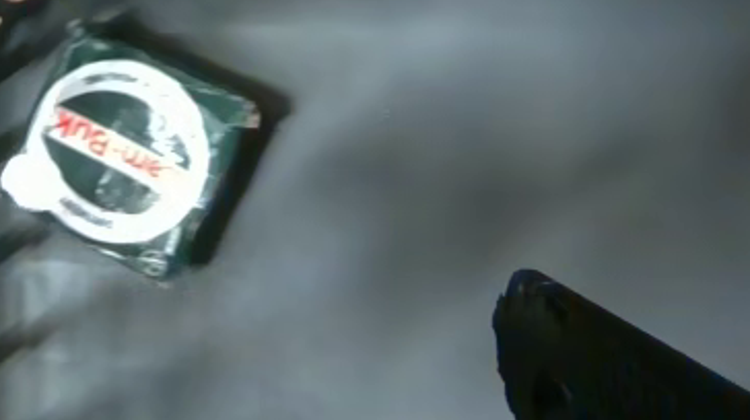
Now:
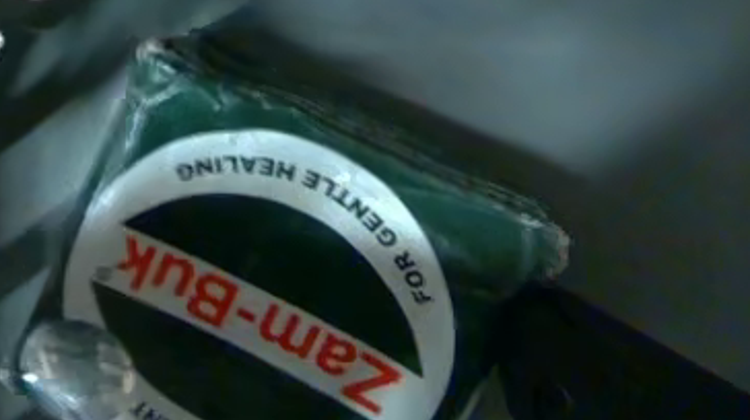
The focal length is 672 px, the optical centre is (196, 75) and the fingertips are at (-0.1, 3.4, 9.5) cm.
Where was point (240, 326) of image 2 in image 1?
[112, 155]
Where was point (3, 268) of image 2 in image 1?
out of view
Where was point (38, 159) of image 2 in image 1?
[13, 92]
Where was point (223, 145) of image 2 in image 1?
[106, 67]
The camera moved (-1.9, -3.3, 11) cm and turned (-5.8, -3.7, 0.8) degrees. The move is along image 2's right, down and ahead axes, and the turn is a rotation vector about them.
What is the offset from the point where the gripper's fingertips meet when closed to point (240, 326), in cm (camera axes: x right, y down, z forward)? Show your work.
Same point in image 1: (112, 155)
Lens distortion: small
Corrected for the turn = (112, 155) rotated by (5.8, 3.7, -0.8) degrees = (157, 87)
Shift in y = 87 - 326 = -239 px
Pixels from centre = 87 - 75 = 12 px
Depth = (focal length · move down - pixels from centre · move ahead) / shift = (672 · (-3.3) - 12 · 11) / (-239) = (-2217.6 - 132) / (-239) = -2349.6 / (-239) = 9.8 cm
Right of the camera = (x - centre x) · depth / focal length = (240 - 196) · 9.8 / 672 = 0.6 cm
Down from the camera = (y - centre y) · depth / focal length = (326 - 75) · 9.8 / 672 = 3.7 cm
Offset = (right, down, depth) - fingertips = (0.6, 3.7, 9.8) - (-0.1, 3.4, 9.5) = (0.7, 0.3, 0.3) cm
Would closing now pinch that exact spot? yes
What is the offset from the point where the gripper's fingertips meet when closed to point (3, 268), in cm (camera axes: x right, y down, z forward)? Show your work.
Same point in image 1: out of view, so can't triangulate
Estimated depth ≈ 12.6 cm
Right of the camera = (x - centre x) · depth / focal length = (3 - 196) · 12.6 / 672 = -3.6 cm
Down from the camera = (y - centre y) · depth / focal length = (268 - 75) · 12.6 / 672 = 3.6 cm
Offset = (right, down, depth) - fingertips = (-3.6, 3.6, 12.6) - (-0.1, 3.4, 9.5) = (-3.5, 0.2, 3.1) cm
Would closing now pinch that exact spot? no
